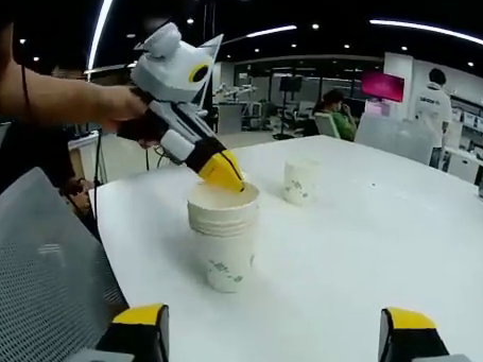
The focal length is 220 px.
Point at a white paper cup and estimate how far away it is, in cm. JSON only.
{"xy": [223, 216], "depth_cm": 19.1}
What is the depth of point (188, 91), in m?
0.216
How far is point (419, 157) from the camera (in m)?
0.938
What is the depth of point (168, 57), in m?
0.172
